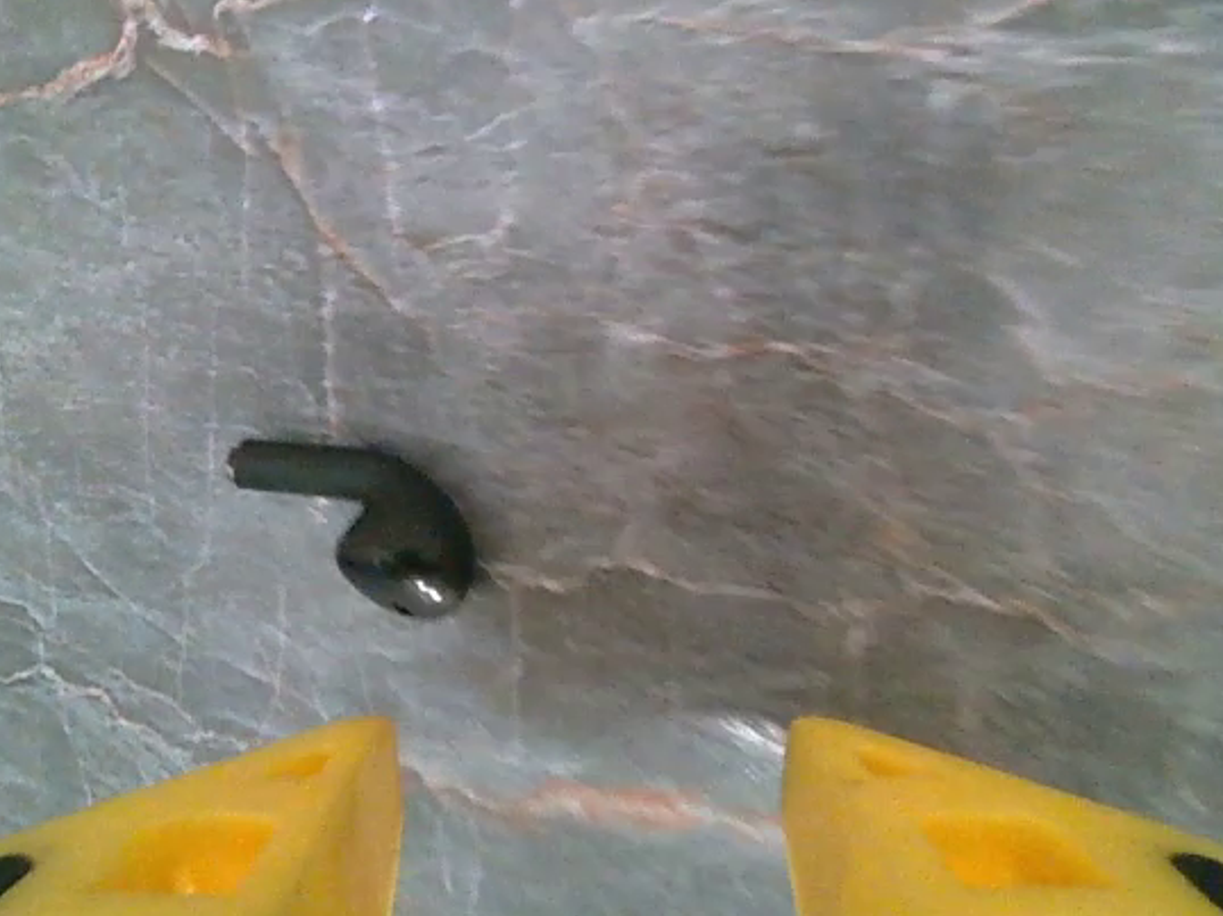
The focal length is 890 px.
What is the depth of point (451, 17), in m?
0.09
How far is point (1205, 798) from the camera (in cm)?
8.9
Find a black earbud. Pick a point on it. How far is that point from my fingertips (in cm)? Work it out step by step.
Where the fingertips would meet: at (594, 760), depth: about 9.3 cm
Black earbud: at (367, 521), depth: about 10.0 cm
Forward = object depth - fingertip depth = 10.0 - 9.3 = 0.7 cm
Right of the fingertips: about -2.6 cm
Down from the fingertips: about -2.4 cm
Distance = sqrt(forward^2 + right^2 + down^2) = sqrt(0.7^2 + (-2.6)^2 + (-2.4)^2) = 3.6 cm
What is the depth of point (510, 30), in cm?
9.0
